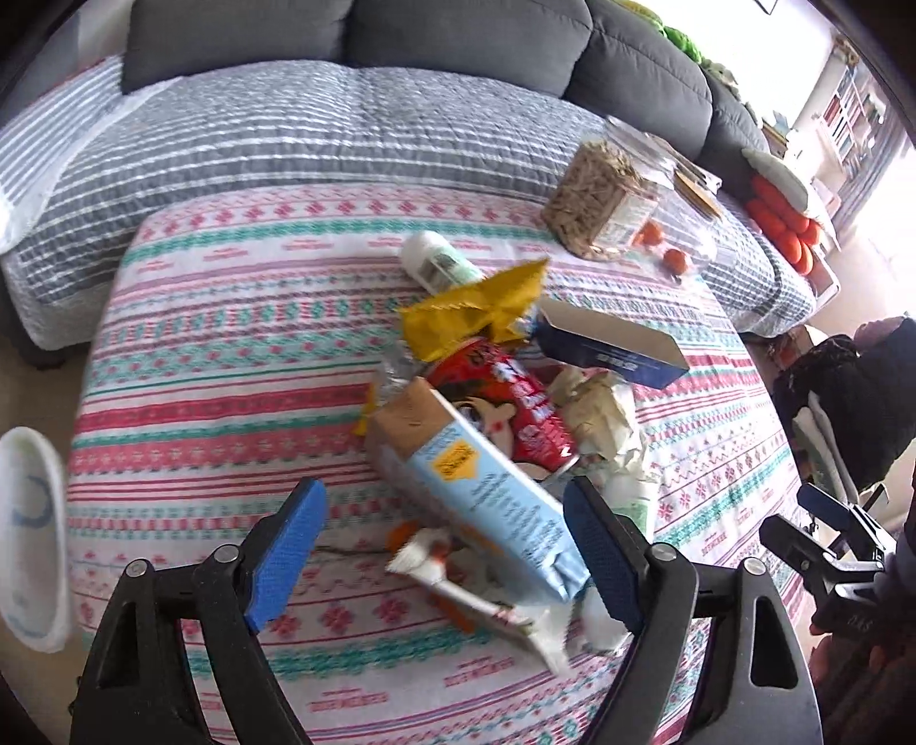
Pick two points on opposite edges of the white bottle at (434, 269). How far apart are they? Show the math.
Physical size ≈ 3.5 cm
Edges: (421, 284), (454, 247)
Size in the image = √((454 - 421)² + (284 - 247)²) = 50 px
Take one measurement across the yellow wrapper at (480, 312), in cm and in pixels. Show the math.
Physical size ≈ 3.2 cm
Edges: (470, 284), (490, 340)
Size in the image = √((490 - 470)² + (340 - 284)²) = 59 px
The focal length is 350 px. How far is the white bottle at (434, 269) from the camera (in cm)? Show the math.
Distance from the camera = focal length · physical size / size in the image = 350 · 3.5 / 50 = 24.5 cm
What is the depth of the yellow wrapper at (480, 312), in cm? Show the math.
Distance from the camera = focal length · physical size / size in the image = 350 · 3.2 / 59 = 19.0 cm
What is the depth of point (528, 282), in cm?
17.1
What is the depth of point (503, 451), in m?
0.169
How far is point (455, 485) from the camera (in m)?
0.136
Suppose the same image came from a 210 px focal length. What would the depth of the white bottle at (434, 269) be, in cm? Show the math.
Distance from the camera = focal length · physical size / size in the image = 210 · 3.5 / 50 = 14.7 cm
